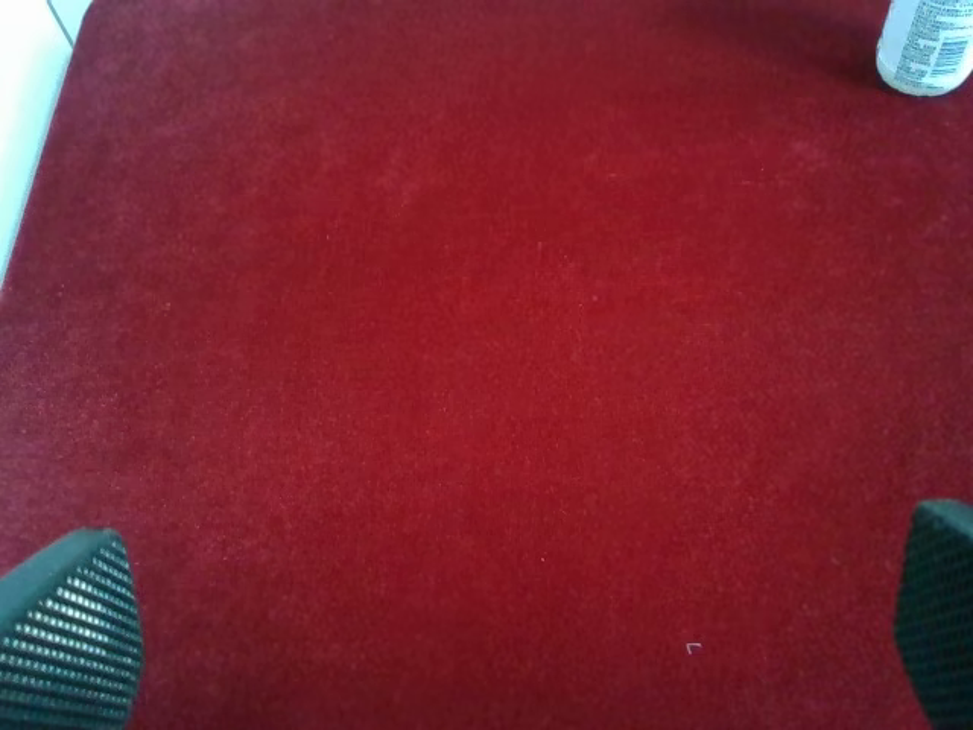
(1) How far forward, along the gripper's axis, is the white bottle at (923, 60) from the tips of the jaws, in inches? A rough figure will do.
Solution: 15 inches
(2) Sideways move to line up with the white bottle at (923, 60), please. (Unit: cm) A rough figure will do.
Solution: right by 22 centimeters
